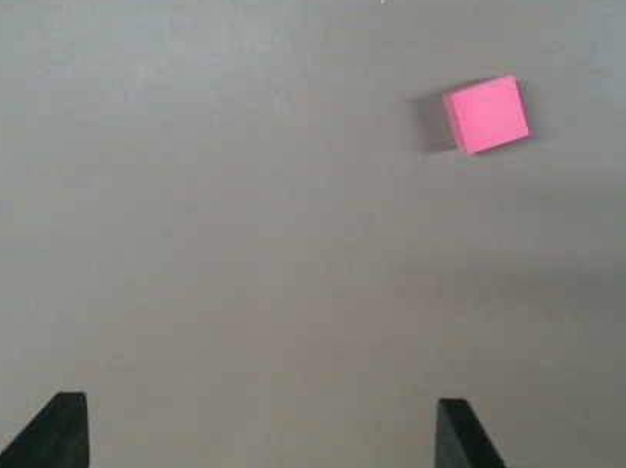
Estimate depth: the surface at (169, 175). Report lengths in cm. 65.8 cm
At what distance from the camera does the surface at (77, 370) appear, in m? 0.723 m
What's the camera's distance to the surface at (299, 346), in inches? 27.2 in
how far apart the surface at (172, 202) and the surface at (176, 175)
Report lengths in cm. 3.2 cm
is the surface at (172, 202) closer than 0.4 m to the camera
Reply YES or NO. NO
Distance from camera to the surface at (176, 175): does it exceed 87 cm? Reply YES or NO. NO
